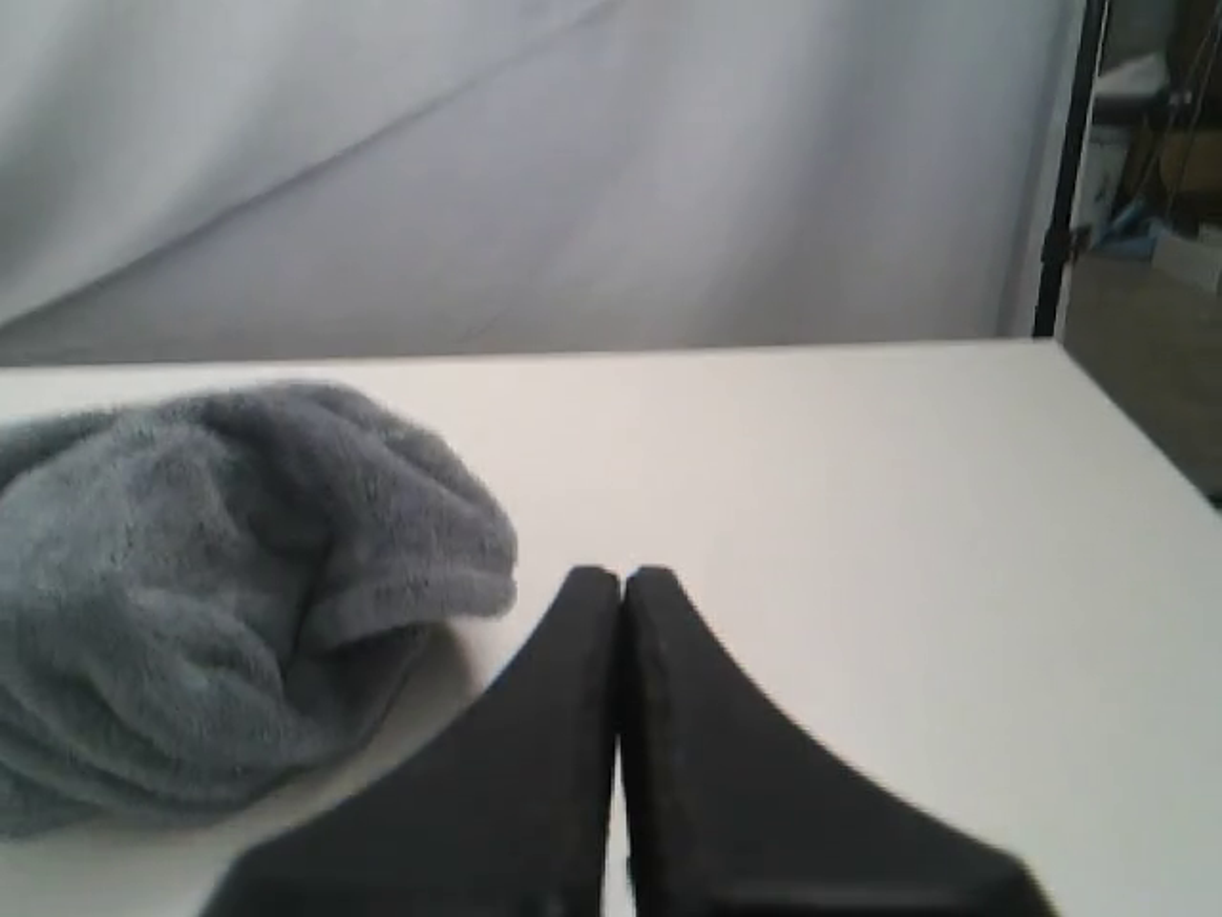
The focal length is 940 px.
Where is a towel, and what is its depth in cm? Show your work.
Pixel: (212, 575)
Edges: (238, 393), (265, 791)
Size in the image = √((265 − 238)² + (791 − 393)²) = 399 px
True size ≈ 14.7 cm
Depth = focal length × true size / size in the image = 940 × 14.7 / 399 = 34.6 cm
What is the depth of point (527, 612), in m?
0.454
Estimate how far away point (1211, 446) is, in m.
2.045
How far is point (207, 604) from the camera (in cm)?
32.6
